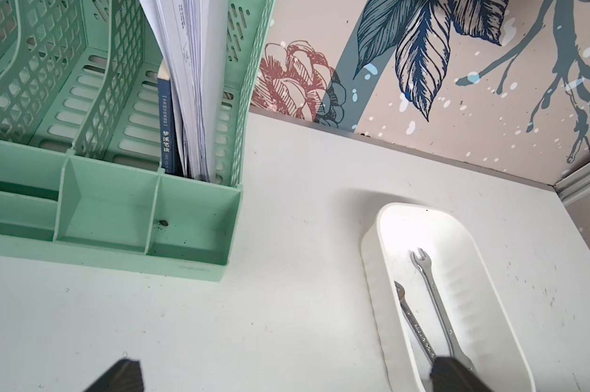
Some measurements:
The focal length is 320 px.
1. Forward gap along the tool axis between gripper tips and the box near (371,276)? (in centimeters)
approx. 26.1cm
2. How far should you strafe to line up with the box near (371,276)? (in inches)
right: 4.4in
